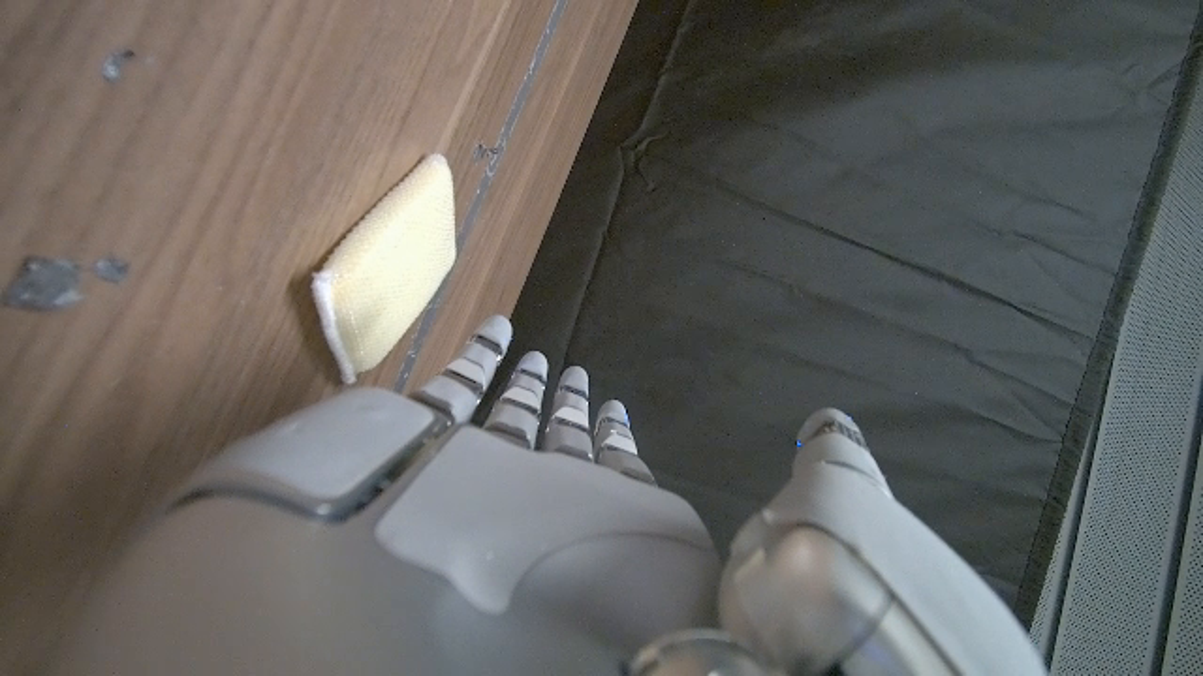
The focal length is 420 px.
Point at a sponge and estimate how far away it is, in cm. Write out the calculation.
Pixel: (378, 280)
Endpoints: (329, 340), (452, 190)
Size in pixels = √((452 − 329)² + (340 − 190)²) = 194 px
Real size ≈ 10.1 cm
Depth = focal length × real size / size in pixels = 420 × 10.1 / 194 = 21.9 cm
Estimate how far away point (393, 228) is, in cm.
20.4
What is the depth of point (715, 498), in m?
0.592
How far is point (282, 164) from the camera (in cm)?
14.9
